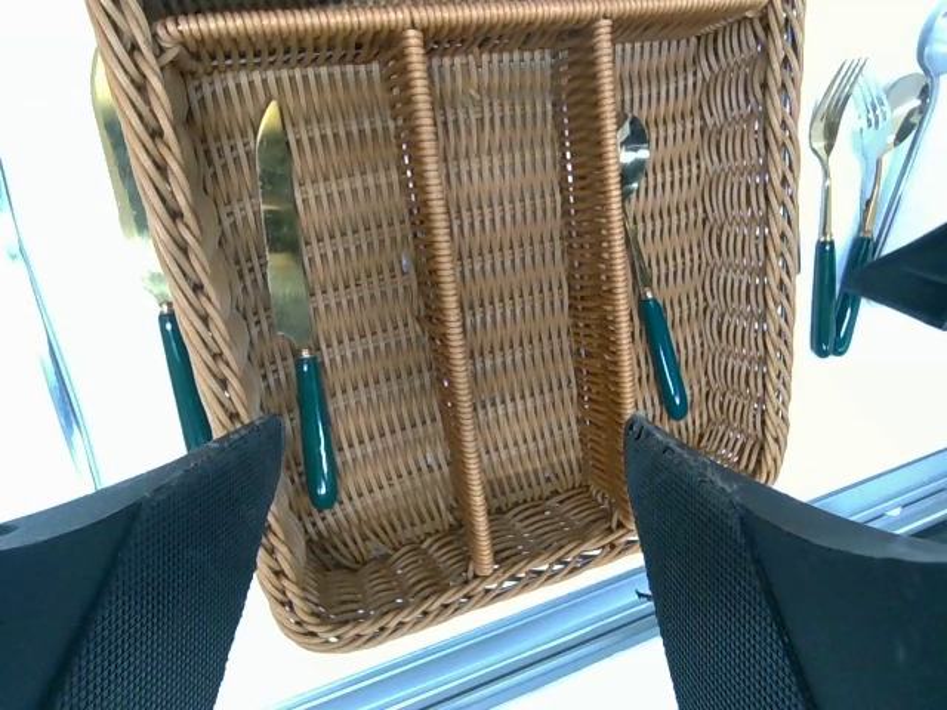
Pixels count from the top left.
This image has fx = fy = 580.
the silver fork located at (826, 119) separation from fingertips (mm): 358
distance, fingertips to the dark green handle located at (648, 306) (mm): 220
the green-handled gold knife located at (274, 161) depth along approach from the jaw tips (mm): 149
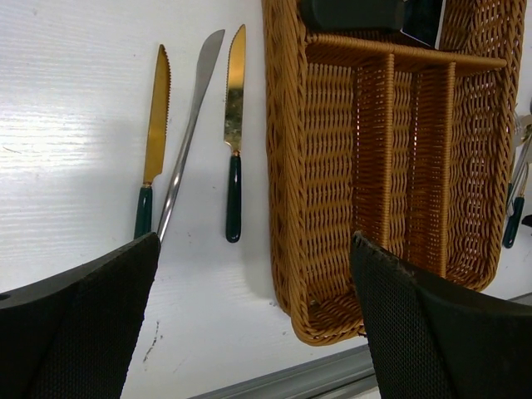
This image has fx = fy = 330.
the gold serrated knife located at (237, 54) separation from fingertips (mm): 203
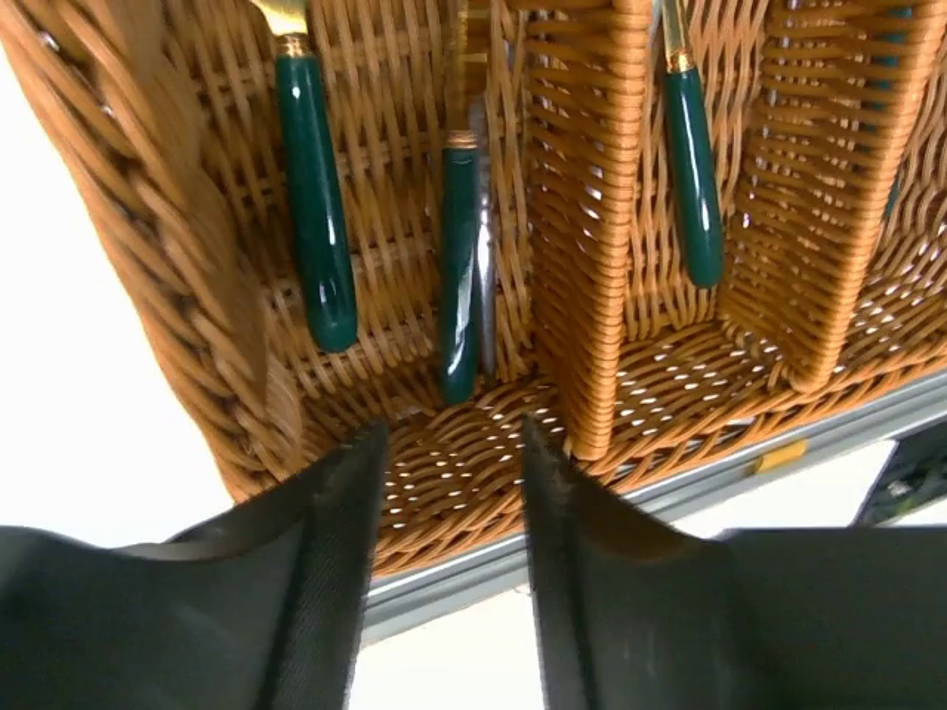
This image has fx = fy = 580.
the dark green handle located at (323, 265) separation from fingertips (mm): 55
